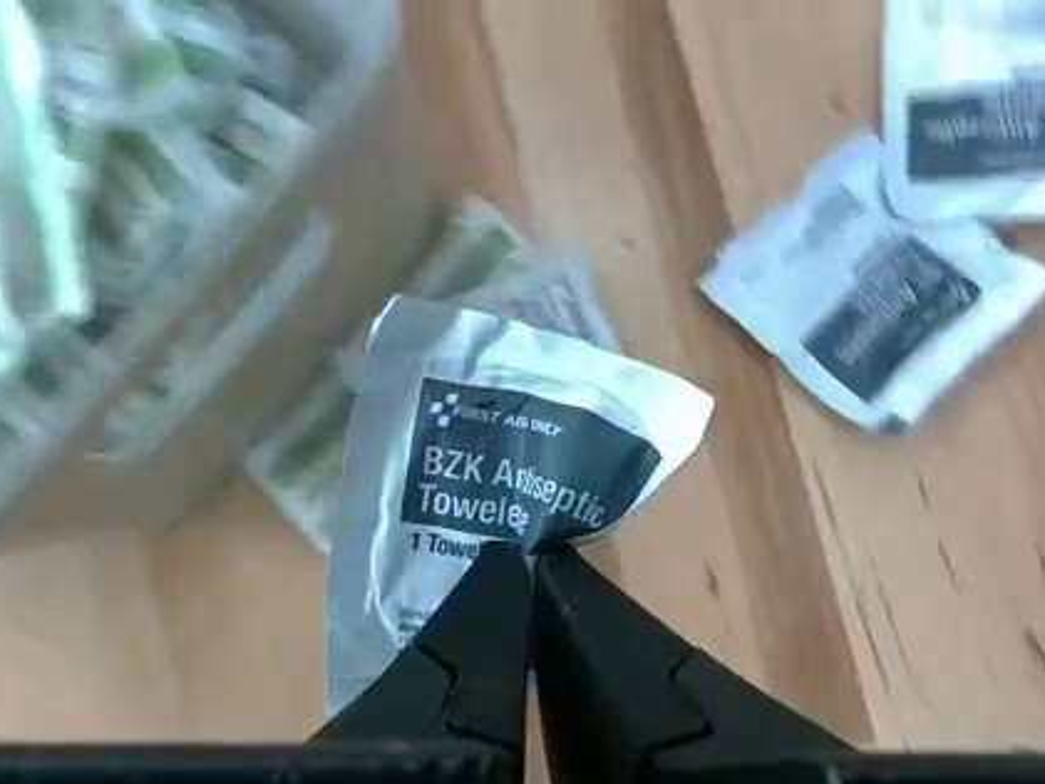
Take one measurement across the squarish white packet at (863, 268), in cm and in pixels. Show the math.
Real span ≈ 5.3 cm
Endpoints: (792, 201), (969, 367)
Span in the image = sqrt((969 - 792)^2 + (367 - 201)^2) = 243 px
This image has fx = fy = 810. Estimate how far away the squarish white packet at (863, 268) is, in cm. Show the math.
Depth = focal length * real span / span in the image = 810 * 5.3 / 243 = 17.7 cm
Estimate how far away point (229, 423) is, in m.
0.179
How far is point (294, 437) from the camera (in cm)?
19.7
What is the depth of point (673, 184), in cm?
18.9
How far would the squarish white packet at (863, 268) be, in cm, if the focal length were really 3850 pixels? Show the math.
Depth = focal length * real span / span in the image = 3850 * 5.3 / 243 = 84.0 cm
